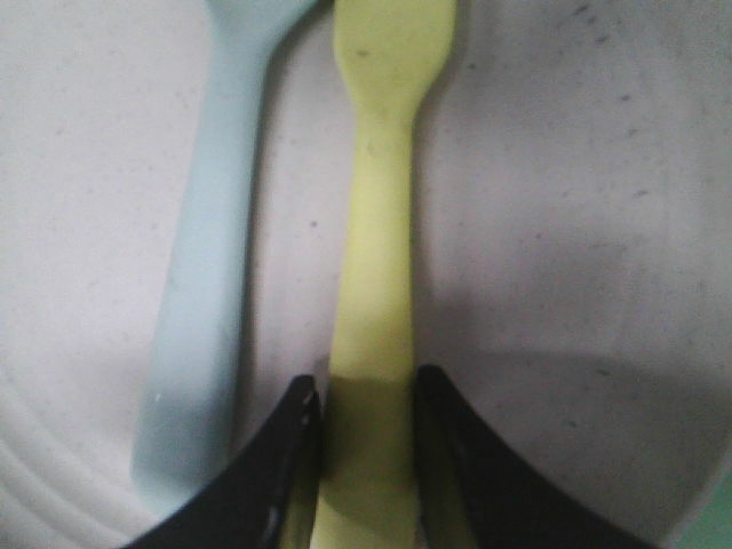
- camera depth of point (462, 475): 3.0 inches
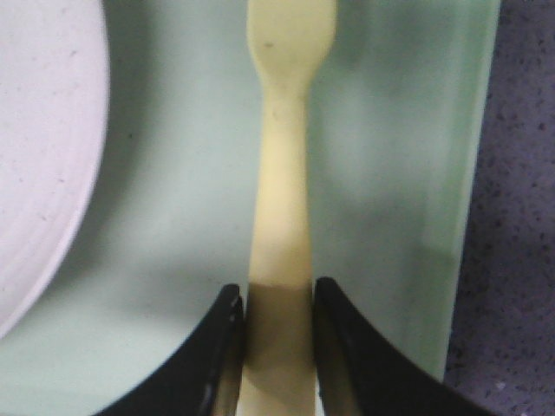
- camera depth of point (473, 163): 5.6 inches
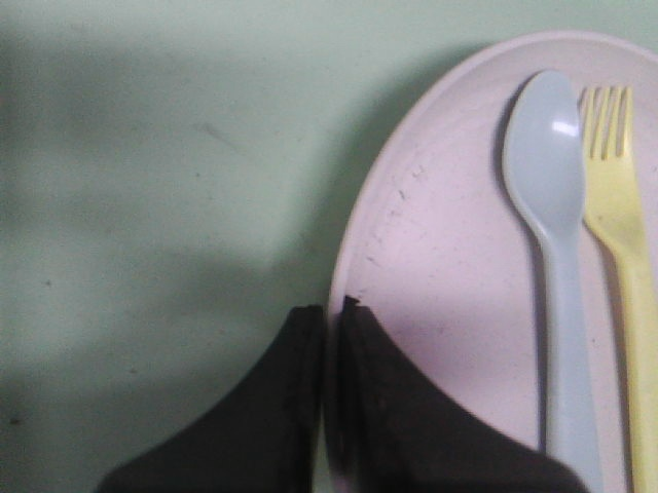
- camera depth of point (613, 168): 6.9 inches
